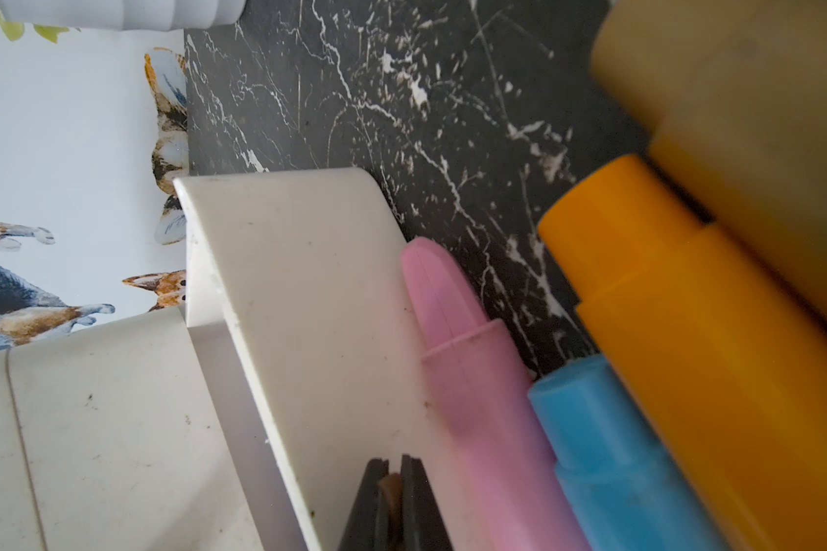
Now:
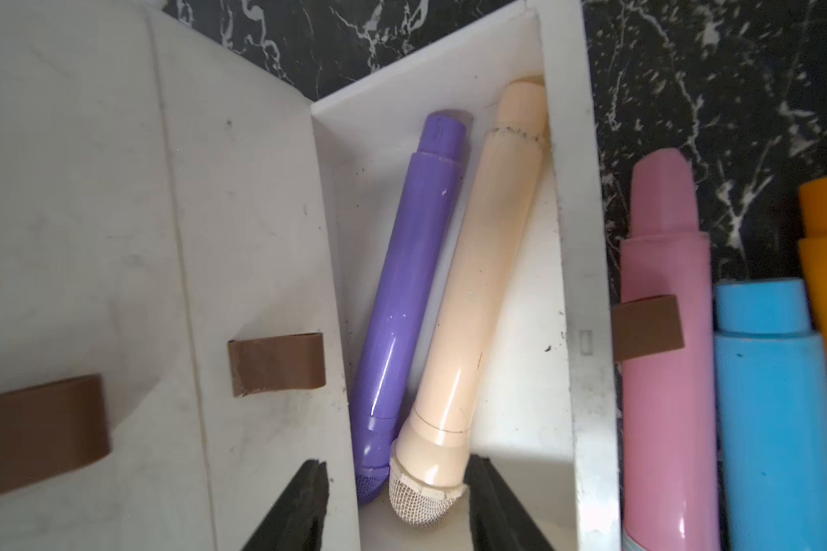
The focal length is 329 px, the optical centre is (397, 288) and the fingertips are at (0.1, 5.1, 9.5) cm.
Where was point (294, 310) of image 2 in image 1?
[187, 528]
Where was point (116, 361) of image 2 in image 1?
out of view
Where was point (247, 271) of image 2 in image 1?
[125, 521]
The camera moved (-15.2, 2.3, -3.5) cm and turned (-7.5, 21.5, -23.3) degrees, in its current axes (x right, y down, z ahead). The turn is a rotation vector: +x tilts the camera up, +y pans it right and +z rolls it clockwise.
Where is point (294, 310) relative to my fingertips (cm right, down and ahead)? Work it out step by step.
Match in image 1: (187, 528)
Lens distortion: small
With the camera's turn undone = (187, 528) rotated by (7.5, -21.5, 23.3) degrees = (-141, 396)
Disparity in x = -141 - 294 = -435 px
Pixels from centre = -141 - 397 = -538 px
Depth = (focal length · move right - pixels from centre · move ahead) / disparity = (329 · (-15.2) - (-538) · (-3.5)) / (-435) = (-5000.8 - 1883) / (-435) = -6883.8 / (-435) = 15.8 cm
Right of the camera = (x - centre x) · depth / focal length = (294 - 397) · 15.8 / 329 = -4.9 cm
Down from the camera = (y - centre y) · depth / focal length = (310 - 288) · 15.8 / 329 = 1.1 cm
From the fingertips = (right, down, depth) - fingertips = (-4.9, 1.1, 15.8) - (0.1, 5.1, 9.5) = (-5.0, -4.0, 6.3) cm
Between the fingers? no
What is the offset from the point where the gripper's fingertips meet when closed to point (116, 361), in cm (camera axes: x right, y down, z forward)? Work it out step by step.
Match in image 1: out of view, so can't triangulate
Estimated depth ≈ 10.0 cm
Right of the camera = (x - centre x) · depth / focal length = (116 - 397) · 10.0 / 329 = -8.5 cm
Down from the camera = (y - centre y) · depth / focal length = (361 - 288) · 10.0 / 329 = 2.2 cm
From the fingertips = (right, down, depth) - fingertips = (-8.5, 2.2, 10.0) - (0.1, 5.1, 9.5) = (-8.6, -2.9, 0.5) cm
Between the fingers? no
